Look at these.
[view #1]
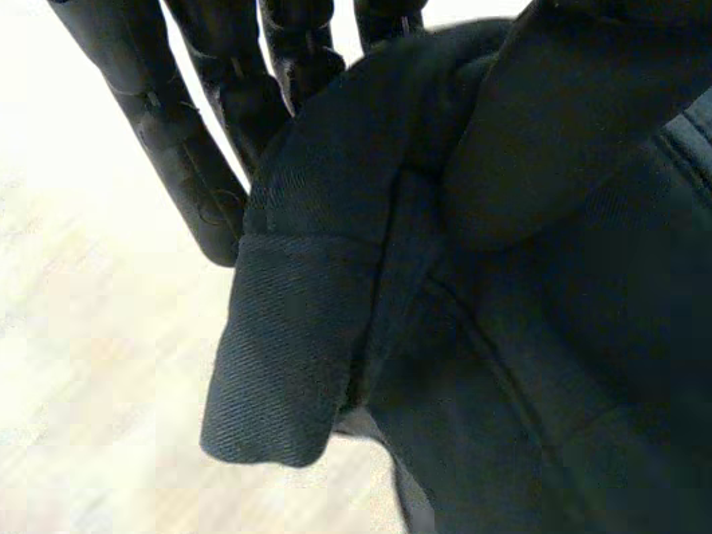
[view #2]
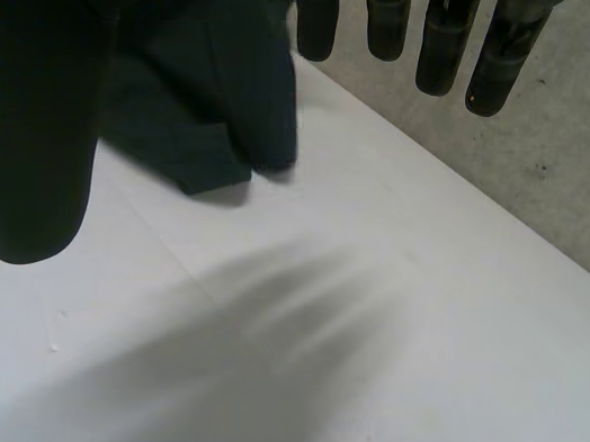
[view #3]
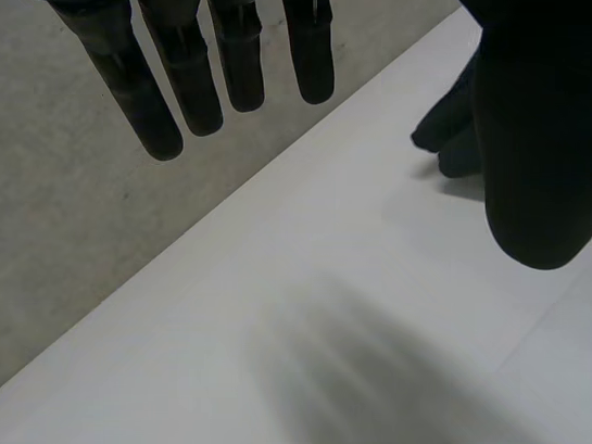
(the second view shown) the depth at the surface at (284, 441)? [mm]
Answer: It's roughly 184 millimeters from the lens.
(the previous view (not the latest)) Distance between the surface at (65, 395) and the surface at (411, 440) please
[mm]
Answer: Roughly 156 millimeters in a straight line.
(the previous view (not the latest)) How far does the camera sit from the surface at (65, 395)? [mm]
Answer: Estimated at 160 millimeters.
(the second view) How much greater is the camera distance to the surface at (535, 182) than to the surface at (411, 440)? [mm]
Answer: by 404 millimeters
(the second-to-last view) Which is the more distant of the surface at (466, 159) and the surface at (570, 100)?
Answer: The surface at (466, 159), I'd say.
